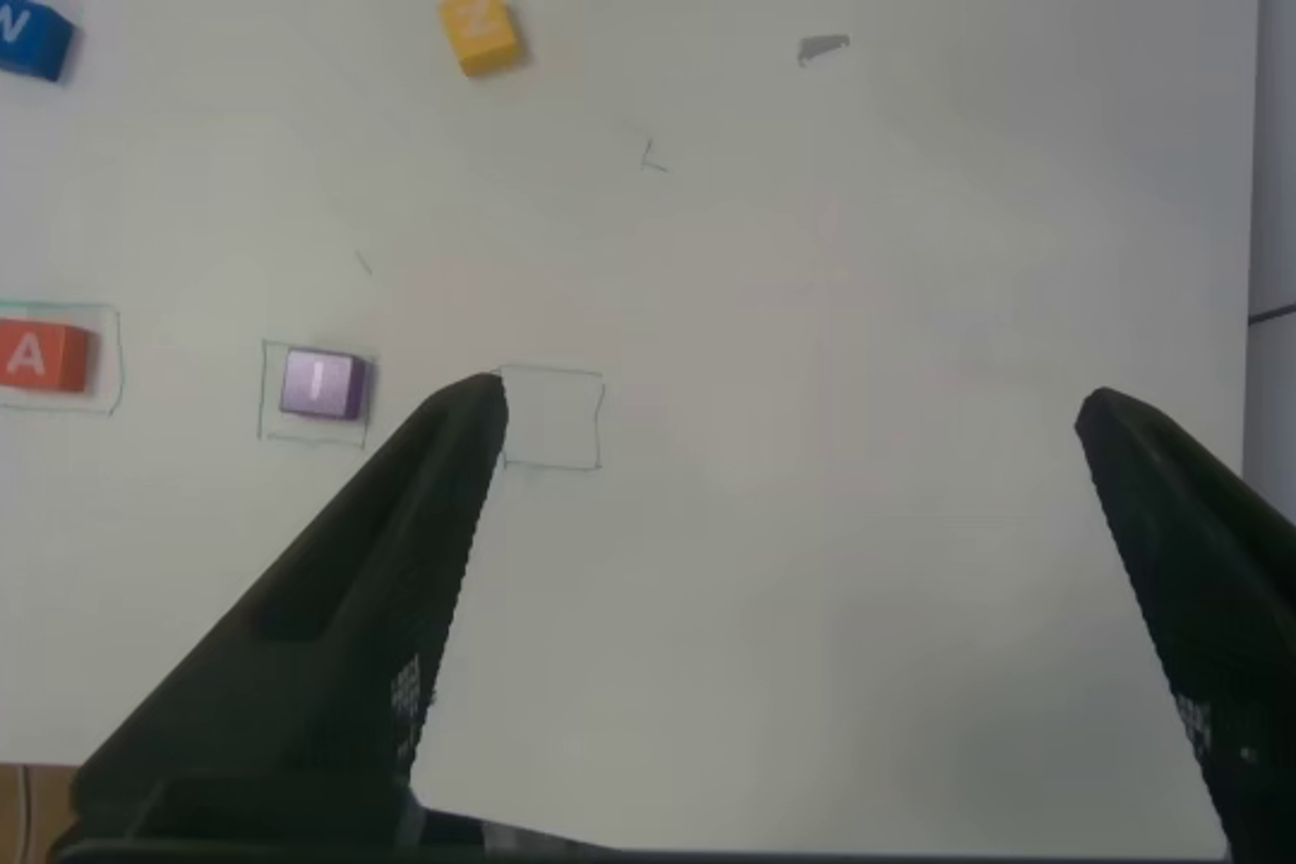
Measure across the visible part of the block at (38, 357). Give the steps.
Physical size ≈ 3.0 cm
Edges: (36, 390), (42, 323)
Size in the image = sqrt((42 - 36)^2 + (390 - 323)^2) = 67 px
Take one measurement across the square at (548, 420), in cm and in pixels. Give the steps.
Physical size ≈ 4.9 cm
Edges: (546, 467), (552, 367)
Size in the image = sqrt((552 - 546)^2 + (467 - 367)^2) = 100 px
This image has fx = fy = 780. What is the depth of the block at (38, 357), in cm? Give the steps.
Depth = focal length * physical size / size in the image = 780 * 3.0 / 67 = 34.9 cm
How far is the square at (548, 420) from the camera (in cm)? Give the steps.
Depth = focal length * physical size / size in the image = 780 * 4.9 / 100 = 38.2 cm
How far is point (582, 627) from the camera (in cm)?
37.3
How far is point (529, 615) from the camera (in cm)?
37.1
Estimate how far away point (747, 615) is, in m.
0.38
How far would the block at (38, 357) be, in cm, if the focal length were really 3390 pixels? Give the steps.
Depth = focal length * physical size / size in the image = 3390 * 3.0 / 67 = 151.8 cm
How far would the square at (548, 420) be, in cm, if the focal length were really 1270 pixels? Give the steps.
Depth = focal length * physical size / size in the image = 1270 * 4.9 / 100 = 62.2 cm
